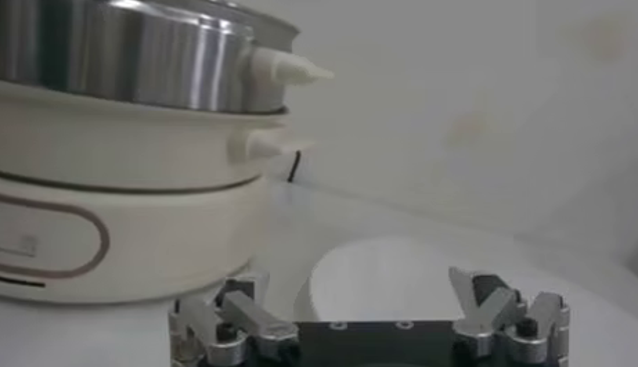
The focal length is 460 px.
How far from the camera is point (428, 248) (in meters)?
0.51

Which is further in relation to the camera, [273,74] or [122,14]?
[273,74]

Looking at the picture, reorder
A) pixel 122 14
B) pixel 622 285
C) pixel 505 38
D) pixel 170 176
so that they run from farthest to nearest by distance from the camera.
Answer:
pixel 505 38 > pixel 622 285 > pixel 170 176 > pixel 122 14

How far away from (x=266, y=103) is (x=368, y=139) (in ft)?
1.23

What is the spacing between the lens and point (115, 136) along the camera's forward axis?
0.936 feet

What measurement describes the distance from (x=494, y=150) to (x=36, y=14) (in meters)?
0.61

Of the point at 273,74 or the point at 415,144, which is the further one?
the point at 415,144

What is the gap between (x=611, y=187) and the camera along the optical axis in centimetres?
66.9

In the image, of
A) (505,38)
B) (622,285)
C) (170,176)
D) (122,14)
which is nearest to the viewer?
(122,14)

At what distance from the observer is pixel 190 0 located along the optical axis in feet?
0.95

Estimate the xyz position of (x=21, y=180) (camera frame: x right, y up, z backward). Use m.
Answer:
(-0.180, 0.002, -0.282)

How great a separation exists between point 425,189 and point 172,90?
0.50 m

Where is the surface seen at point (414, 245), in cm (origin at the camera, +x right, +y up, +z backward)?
(10.5, -6.8, -49.9)

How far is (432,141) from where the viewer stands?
0.70 m

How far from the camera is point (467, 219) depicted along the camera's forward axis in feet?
2.33

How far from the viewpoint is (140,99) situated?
0.28 meters

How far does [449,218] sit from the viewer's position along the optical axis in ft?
2.35

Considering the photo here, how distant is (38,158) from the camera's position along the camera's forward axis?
27.8 centimetres

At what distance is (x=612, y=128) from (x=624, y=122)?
19 mm

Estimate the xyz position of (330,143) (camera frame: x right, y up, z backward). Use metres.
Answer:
(0.018, 0.064, -0.726)

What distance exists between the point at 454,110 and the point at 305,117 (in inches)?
9.12

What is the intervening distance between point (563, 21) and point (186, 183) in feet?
1.94
